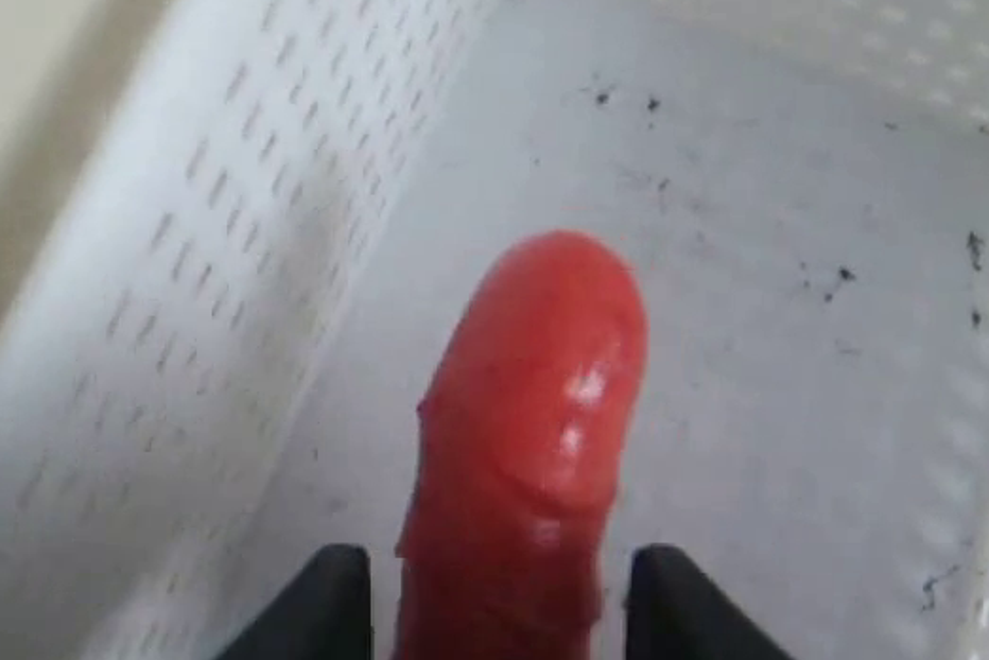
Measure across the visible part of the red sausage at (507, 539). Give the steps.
Real span ≈ 2.3 cm
Endpoints: (403, 528), (601, 550)
Span in pixels = √((601 − 403)² + (550 − 528)²) = 199 px
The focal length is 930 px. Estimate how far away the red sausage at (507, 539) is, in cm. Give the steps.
Distance = focal length × real span / span in pixels = 930 × 2.3 / 199 = 10.7 cm
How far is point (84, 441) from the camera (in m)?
0.105
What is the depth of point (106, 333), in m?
0.103
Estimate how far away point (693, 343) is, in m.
0.180
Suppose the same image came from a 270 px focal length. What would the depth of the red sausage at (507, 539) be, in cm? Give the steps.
Distance = focal length × real span / span in pixels = 270 × 2.3 / 199 = 3.1 cm
